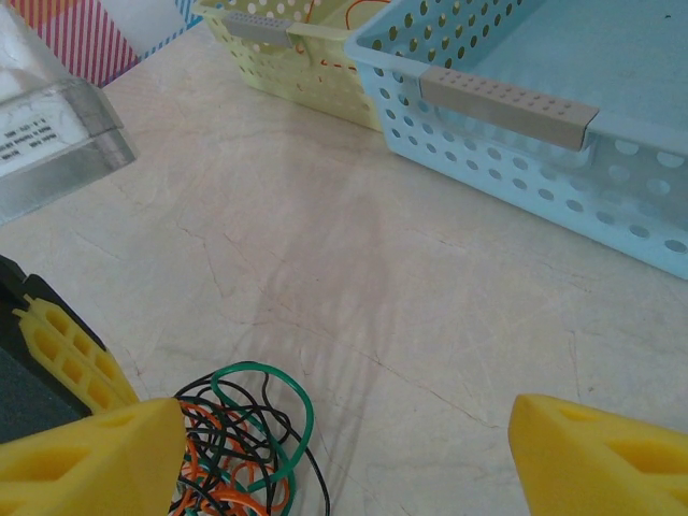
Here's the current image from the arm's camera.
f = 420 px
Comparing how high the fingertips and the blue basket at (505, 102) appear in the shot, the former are lower.
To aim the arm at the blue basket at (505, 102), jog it 66mm right and 54mm up.
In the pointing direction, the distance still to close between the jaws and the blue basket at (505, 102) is 116mm.
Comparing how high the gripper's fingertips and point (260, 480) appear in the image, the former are higher.
